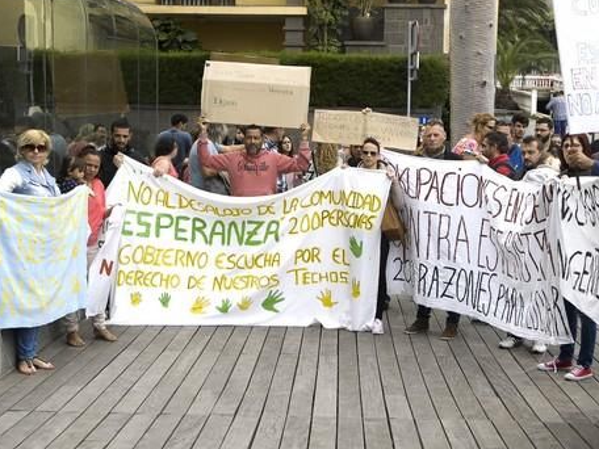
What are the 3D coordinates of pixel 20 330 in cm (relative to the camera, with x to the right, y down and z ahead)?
(-207, 78, 737)

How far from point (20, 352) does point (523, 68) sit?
38.8 m

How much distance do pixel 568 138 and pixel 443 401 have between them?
2064mm

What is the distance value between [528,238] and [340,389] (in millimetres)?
2261

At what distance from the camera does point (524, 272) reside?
8.24 meters

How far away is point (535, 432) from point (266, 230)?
12.3 feet

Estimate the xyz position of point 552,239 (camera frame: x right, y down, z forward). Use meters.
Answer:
(2.00, 0.12, 7.81)

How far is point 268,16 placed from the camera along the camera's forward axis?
88.6 feet

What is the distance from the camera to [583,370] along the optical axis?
24.3 feet

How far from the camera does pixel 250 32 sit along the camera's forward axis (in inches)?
1113

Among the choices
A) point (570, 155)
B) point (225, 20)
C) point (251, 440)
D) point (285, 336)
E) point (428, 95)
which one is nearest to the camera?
point (251, 440)

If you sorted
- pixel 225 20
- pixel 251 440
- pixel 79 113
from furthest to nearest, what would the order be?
pixel 225 20
pixel 79 113
pixel 251 440

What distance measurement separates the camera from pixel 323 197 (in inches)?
359

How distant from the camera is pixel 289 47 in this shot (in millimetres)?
26289

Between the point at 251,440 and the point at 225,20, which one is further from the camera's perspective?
the point at 225,20

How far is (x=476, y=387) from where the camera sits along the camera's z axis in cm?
710

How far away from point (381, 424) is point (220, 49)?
23109mm

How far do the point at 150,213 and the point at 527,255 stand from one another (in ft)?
11.1

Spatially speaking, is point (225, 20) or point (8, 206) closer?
point (8, 206)

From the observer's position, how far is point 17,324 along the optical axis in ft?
23.6

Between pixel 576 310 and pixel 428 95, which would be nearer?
pixel 576 310

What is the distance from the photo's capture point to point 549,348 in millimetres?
8418

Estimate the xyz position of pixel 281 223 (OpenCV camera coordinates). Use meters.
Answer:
(-0.16, -0.01, 9.15)
